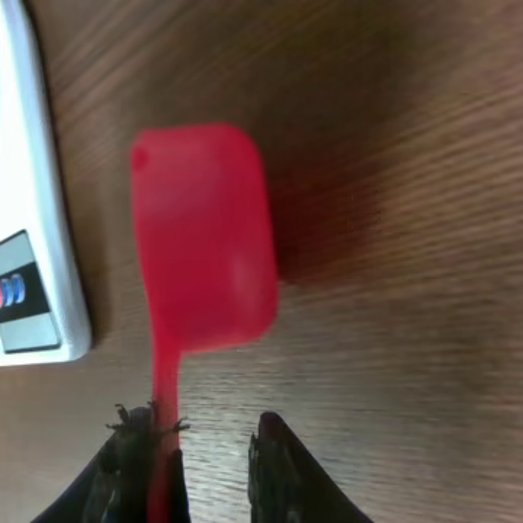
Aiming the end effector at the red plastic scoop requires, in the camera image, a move up.
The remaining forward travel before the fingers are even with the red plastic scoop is 0.8 inches.
